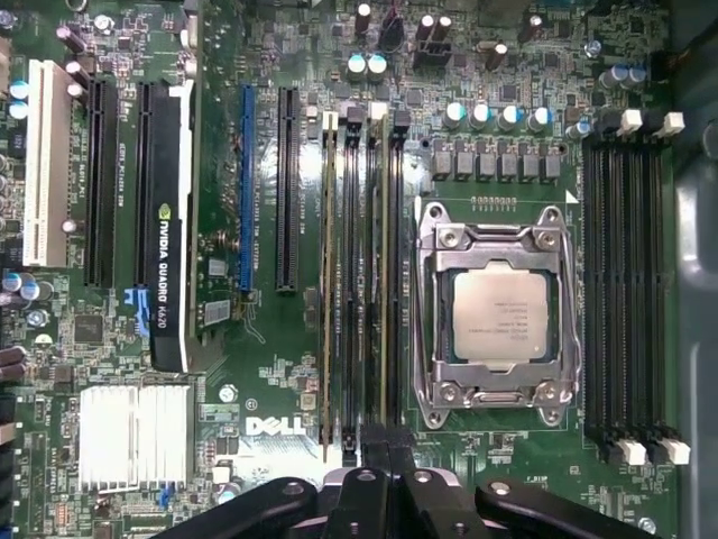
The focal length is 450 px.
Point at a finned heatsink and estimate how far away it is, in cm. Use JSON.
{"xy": [134, 432], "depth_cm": 18.5}
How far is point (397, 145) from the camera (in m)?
0.201
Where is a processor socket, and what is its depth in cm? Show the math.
Position in the image: (502, 314)
Opposite edges: (495, 225), (495, 407)
Apparent size = 407 - 225 = 182 px
True size: about 8.3 cm
Distance from the camera = focal length * true size / apparent size = 450 * 8.3 / 182 = 20.5 cm
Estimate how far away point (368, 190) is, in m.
0.203
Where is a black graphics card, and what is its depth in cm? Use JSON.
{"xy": [167, 226], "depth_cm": 13.0}
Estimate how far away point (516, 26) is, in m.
0.210
